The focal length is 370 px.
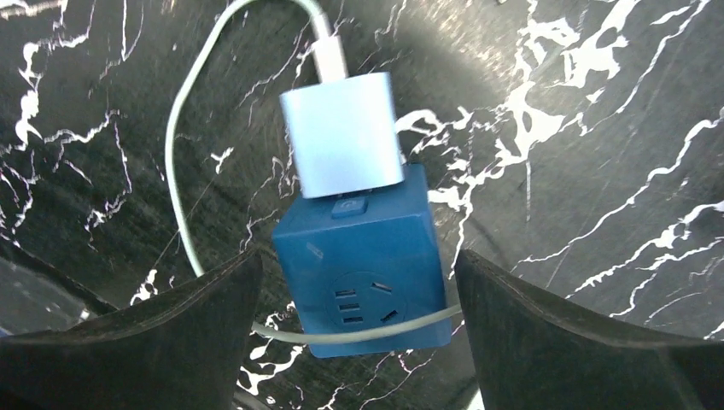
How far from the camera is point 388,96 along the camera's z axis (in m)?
0.14

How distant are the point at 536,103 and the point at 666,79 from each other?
0.170ft

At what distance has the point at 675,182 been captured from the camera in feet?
0.55

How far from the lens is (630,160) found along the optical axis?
0.549ft

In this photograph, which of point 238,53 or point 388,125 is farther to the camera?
point 238,53

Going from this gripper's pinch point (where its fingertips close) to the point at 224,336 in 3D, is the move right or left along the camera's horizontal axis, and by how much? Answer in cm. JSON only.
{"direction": "left", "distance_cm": 3.8}

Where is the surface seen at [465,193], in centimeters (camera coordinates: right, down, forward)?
(5.1, -0.7, 18.1)

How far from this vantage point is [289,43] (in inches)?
6.40

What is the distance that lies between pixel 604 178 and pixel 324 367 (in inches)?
7.52

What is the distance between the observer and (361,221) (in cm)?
12.5

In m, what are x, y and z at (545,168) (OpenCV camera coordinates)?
(0.086, -0.019, 0.173)

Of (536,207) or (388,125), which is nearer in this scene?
(388,125)

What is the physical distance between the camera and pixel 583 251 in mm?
187

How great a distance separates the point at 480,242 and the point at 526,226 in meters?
0.02

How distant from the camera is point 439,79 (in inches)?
6.38

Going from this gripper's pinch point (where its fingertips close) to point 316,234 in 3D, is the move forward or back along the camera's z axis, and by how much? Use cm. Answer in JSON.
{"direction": "back", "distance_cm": 2.2}

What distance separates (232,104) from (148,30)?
1.90 inches

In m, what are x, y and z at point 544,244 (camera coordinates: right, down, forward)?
(0.093, 0.018, 0.188)

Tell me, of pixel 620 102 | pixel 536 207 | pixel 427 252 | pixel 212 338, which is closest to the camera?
pixel 212 338

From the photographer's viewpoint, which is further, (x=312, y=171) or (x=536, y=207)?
(x=536, y=207)

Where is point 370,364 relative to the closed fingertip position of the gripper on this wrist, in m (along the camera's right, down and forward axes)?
(0.007, 0.078, 0.082)

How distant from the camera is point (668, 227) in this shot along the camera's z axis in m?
0.18

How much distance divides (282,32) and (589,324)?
156 millimetres

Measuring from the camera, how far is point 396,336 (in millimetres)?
140

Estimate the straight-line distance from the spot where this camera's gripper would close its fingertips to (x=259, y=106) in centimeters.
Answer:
8.6

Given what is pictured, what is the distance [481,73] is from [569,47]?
3.6cm

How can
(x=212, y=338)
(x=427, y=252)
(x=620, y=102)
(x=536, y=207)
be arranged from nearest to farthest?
(x=212, y=338), (x=427, y=252), (x=620, y=102), (x=536, y=207)
